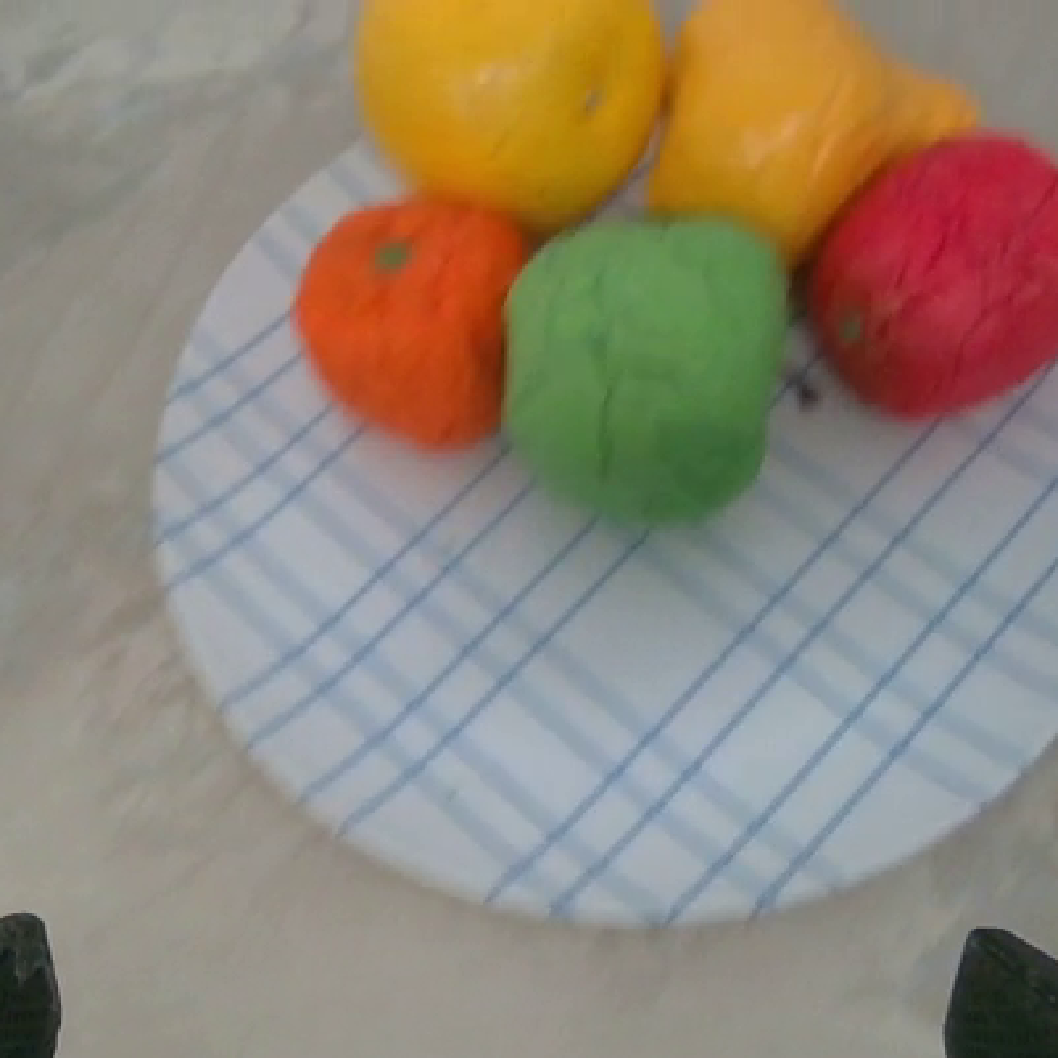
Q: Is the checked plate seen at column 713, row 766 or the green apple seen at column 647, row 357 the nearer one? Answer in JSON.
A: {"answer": "green apple"}
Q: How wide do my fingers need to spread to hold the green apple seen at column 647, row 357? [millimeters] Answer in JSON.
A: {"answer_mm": 58}
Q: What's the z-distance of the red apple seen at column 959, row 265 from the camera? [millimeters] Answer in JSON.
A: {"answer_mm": 221}
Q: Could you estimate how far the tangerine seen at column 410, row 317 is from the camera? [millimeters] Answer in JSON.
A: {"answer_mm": 237}
